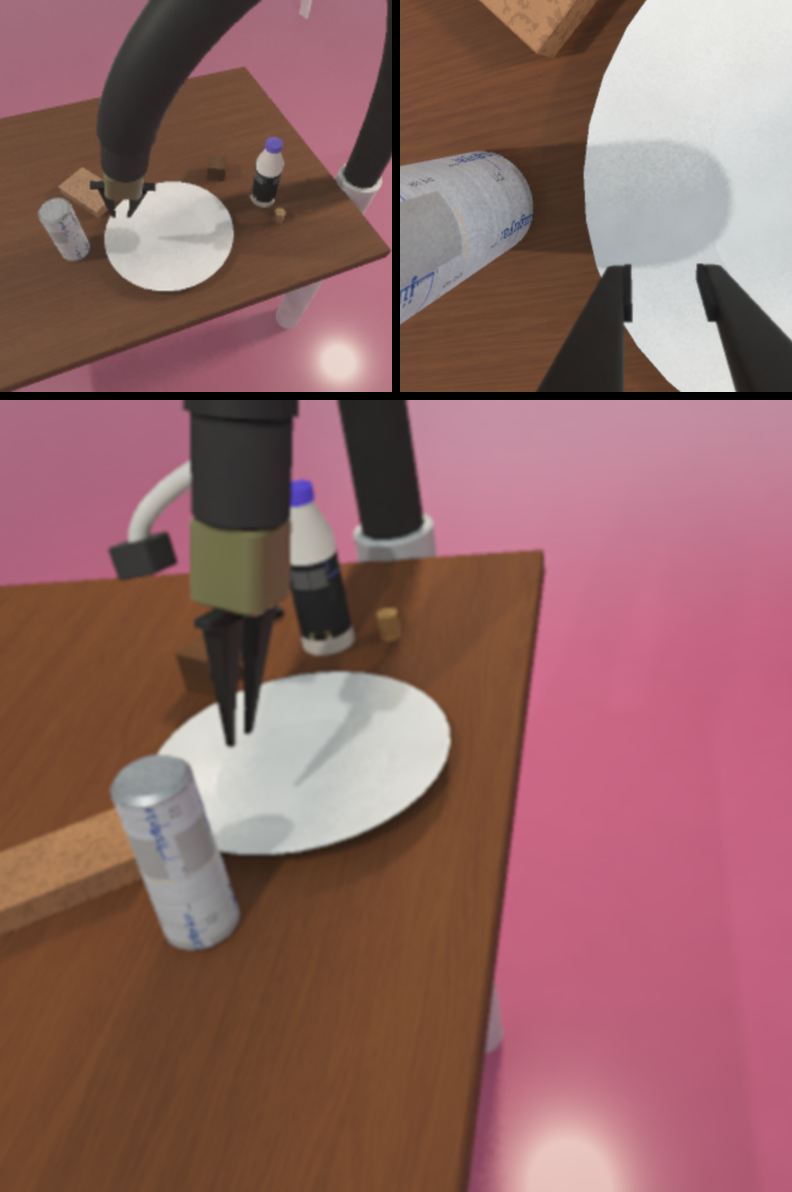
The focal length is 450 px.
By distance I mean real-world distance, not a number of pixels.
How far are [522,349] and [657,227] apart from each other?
0.356ft

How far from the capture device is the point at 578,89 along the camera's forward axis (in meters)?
0.215

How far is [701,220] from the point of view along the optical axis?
0.206 metres

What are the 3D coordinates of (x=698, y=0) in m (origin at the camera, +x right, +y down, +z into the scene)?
(0.041, -0.079, 0.178)

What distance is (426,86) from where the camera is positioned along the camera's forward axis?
236mm

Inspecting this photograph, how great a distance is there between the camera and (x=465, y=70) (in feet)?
0.749

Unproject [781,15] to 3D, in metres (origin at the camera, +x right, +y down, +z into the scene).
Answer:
(0.075, -0.073, 0.178)

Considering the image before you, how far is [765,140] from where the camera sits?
0.193 m

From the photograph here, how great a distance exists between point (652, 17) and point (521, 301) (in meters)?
0.157

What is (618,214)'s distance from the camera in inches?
8.07

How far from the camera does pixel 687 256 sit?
20.8cm

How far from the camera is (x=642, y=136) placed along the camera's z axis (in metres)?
0.197

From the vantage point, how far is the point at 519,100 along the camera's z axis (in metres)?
0.224

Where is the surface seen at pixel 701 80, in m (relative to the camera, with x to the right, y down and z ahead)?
(0.045, -0.050, 0.190)
